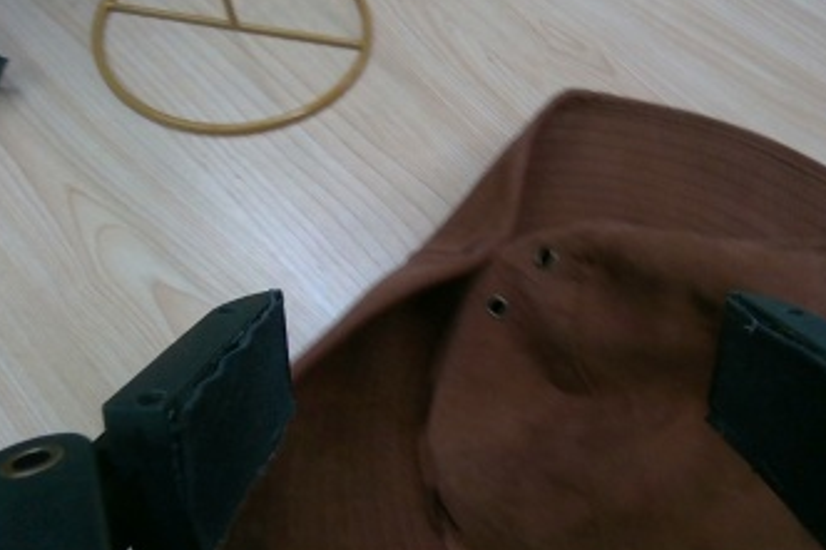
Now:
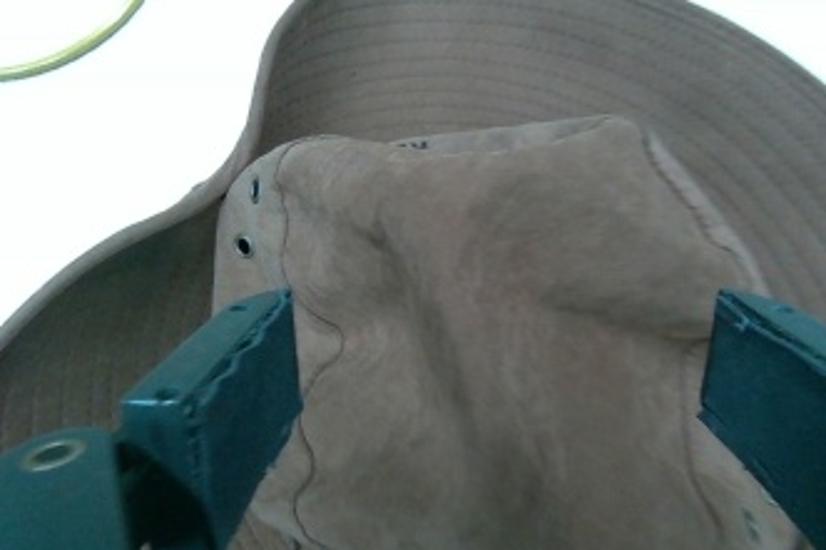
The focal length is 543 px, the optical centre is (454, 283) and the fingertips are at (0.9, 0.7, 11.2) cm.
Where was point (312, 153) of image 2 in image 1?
[630, 233]
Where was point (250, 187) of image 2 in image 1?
[536, 256]
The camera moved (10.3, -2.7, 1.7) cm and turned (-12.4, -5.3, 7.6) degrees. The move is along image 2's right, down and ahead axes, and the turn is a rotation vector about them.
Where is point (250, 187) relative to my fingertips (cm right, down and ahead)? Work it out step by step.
Match in image 1: (536, 256)
Lens distortion: small
Corrected for the turn = (536, 256) rotated by (12.4, 5.3, -7.6) degrees = (580, 119)
Disparity in x = 580 - 250 = 330 px
Pixels from centre = 580 - 454 = 126 px
Depth = (focal length * move right - pixels from centre * move ahead) / disparity = (543 * 10.3 - 126 * 1.7) / 330 = (5592.9 - 214.2) / 330 = 5378.7 / 330 = 16.3 cm
Right of the camera = (x - centre x) * depth / focal length = (250 - 454) * 16.3 / 543 = -6.1 cm
Down from the camera = (y - centre y) * depth / focal length = (187 - 283) * 16.3 / 543 = -2.9 cm
From the fingertips = (right, down, depth) - fingertips = (-6.1, -2.9, 16.3) - (0.9, 0.7, 11.2) = (-7.0, -3.6, 5.1) cm
Is that point where the fingertips would close? no
